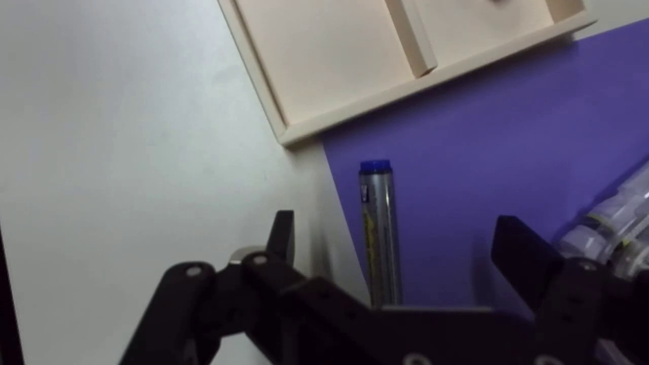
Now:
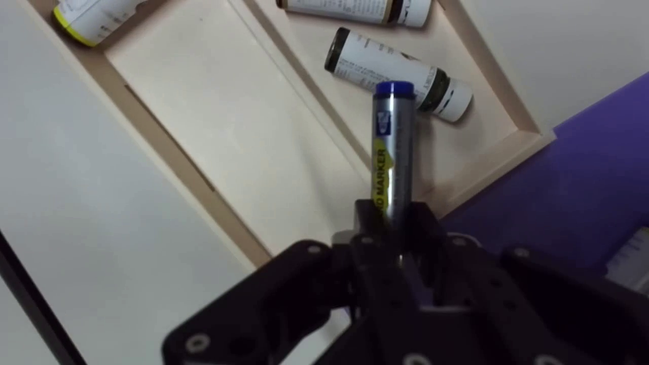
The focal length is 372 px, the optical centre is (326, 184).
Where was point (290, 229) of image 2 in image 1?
[301, 62]
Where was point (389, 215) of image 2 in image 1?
moved
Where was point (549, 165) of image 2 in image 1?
[577, 71]
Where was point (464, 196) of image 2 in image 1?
[501, 51]
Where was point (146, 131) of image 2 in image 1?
out of view
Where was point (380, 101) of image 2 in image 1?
moved
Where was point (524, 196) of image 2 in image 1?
[547, 97]
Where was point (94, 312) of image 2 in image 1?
[29, 105]
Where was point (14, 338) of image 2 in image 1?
out of view
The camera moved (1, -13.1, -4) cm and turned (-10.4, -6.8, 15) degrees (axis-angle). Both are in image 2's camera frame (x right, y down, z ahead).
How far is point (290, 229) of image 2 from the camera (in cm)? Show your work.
Match in image 1: (301, 62)
Lens distortion: small
Without the rotation = (301, 62) rotated by (10.4, 6.8, -15) degrees = (302, -11)
Parallax in y = -11 - 229 = -240 px
Pixels from centre = -11 - 184 = -195 px
Depth = (focal length * move down - pixels from centre * move ahead) / parallax = (372 * (-13.1) - (-195) * (-4)) / (-240) = (-4873.2 - 780) / (-240) = -5653.2 / (-240) = 23.6 cm
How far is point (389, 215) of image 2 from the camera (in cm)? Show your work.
Match in image 1: it moved, so can't triangulate
Depth by eye ~ 16.5 cm
